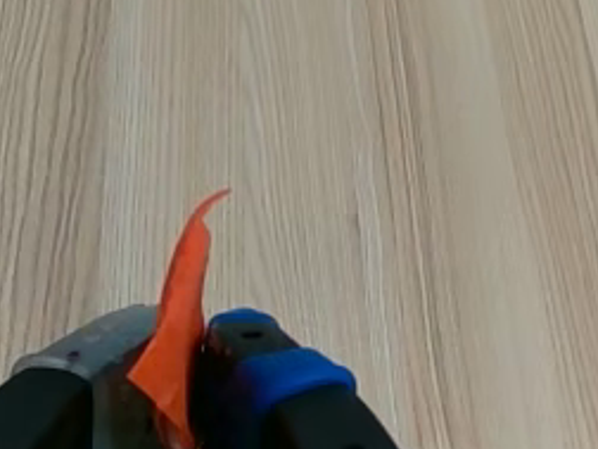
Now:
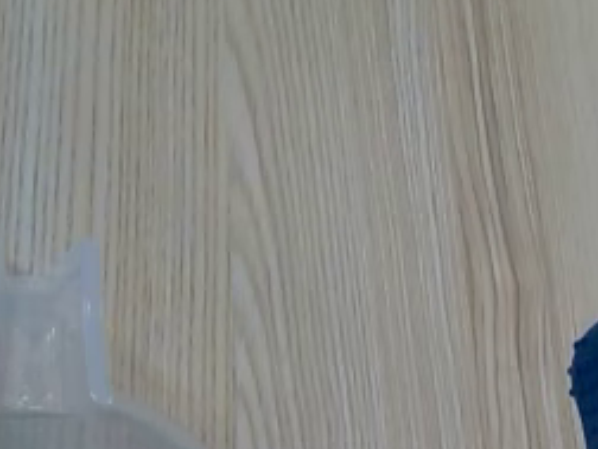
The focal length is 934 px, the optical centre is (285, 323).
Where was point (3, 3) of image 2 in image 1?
[102, 274]
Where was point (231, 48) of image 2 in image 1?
[254, 298]
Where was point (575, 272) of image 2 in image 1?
out of view
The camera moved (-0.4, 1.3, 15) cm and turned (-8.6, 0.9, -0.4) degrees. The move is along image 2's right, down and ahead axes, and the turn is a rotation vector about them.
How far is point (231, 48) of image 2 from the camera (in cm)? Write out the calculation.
In image 1: (254, 298)
Lens distortion: small
Without the rotation = (254, 298) rotated by (8.6, -0.9, 0.4) degrees = (239, 156)
Disparity in y = 156 - 48 = 108 px
Pixels from centre = 156 - 323 = -167 px
Depth = (focal length * move down - pixels from centre * move ahead) / disparity = (934 * 1.3 - (-167) * 15) / 108 = (1214.2 - (-2505)) / 108 = 3719.2 / 108 = 34.4 cm
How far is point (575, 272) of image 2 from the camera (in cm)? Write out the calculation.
In image 1: out of view, so can't triangulate
Depth ≈ 35.1 cm
